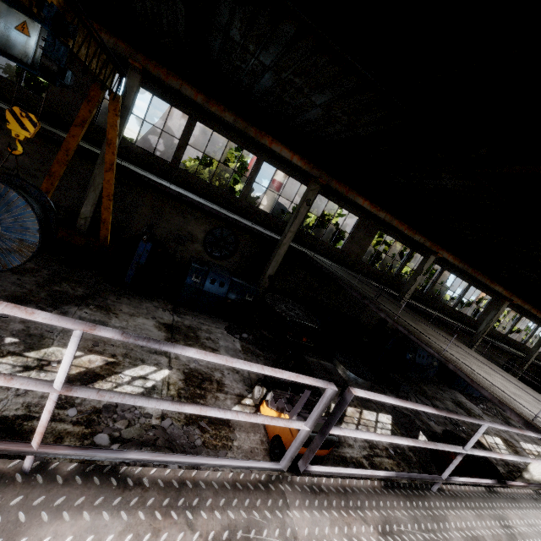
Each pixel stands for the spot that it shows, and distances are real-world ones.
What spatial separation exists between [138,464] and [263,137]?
1249 centimetres

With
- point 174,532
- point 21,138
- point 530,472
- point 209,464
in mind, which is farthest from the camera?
point 21,138

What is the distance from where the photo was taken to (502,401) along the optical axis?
5.84 meters

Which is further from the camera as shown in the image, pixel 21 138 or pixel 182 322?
pixel 182 322

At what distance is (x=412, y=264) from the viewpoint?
27922 millimetres

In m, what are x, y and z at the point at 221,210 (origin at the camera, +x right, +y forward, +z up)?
(-2.63, 14.65, 3.27)

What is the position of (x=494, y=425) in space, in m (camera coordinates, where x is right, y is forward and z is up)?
(1.61, 1.94, -1.11)

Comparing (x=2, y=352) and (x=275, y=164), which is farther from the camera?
(x=275, y=164)

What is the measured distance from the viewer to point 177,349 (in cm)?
102

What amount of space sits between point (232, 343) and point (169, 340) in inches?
103

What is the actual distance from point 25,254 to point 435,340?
37.7 ft

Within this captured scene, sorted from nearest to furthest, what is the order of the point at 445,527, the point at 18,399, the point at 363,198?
the point at 445,527, the point at 18,399, the point at 363,198

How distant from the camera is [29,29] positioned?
443 cm

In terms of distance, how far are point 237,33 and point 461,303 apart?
154 feet

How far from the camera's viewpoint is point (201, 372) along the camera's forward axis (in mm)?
8328

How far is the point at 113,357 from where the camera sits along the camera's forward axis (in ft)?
23.7

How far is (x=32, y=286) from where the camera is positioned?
26.9 feet

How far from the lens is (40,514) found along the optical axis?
0.94 meters

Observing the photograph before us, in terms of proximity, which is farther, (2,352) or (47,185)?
(47,185)

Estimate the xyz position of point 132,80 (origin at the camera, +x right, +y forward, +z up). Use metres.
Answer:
(-5.36, 10.48, 7.36)

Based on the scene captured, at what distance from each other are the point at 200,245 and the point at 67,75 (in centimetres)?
1110

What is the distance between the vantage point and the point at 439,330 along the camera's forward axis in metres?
11.7

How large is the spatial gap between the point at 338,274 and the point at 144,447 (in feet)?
33.9
